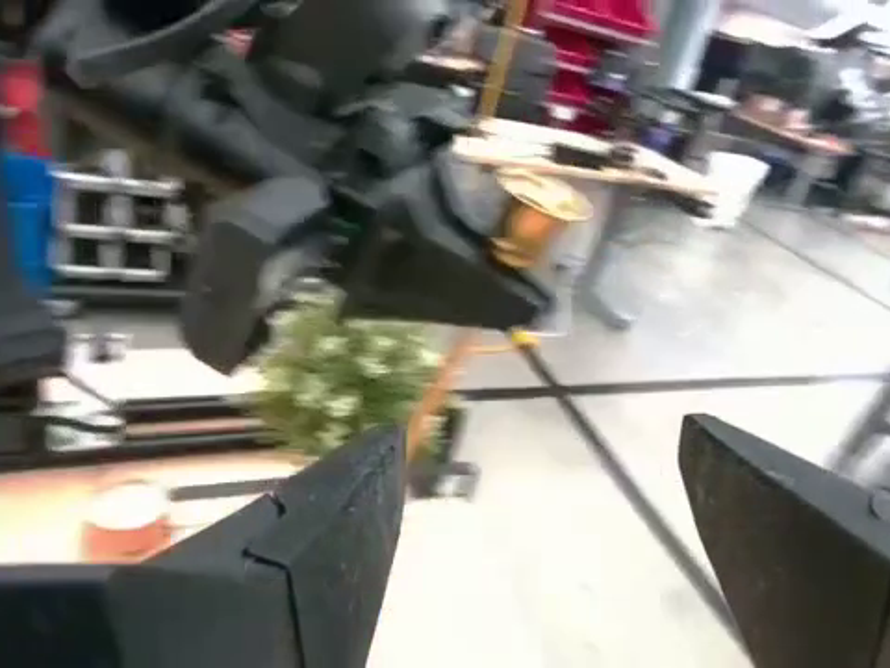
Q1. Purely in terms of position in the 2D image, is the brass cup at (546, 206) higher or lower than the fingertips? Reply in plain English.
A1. The brass cup at (546, 206) is higher in the 2D image.

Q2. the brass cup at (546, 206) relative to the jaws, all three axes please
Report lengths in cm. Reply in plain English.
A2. To touch the brass cup at (546, 206), the robot must shift its gripper 1.0 cm right, 2.5 cm up and 11.5 cm forward.

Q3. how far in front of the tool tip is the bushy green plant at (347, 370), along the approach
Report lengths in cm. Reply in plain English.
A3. Along where the gripper points, the separation between its tips and the bushy green plant at (347, 370) is 35.3 cm.

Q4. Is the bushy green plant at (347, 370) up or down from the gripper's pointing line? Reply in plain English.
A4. For pointing at the bushy green plant at (347, 370), the required vertical shift in the gripper frame is down.

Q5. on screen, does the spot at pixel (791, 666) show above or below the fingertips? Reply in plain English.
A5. The spot at pixel (791, 666) appears below the fingertips in the photo.

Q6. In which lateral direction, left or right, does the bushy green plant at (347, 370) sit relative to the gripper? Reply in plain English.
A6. Relative to the gripper, the bushy green plant at (347, 370) is on the left.

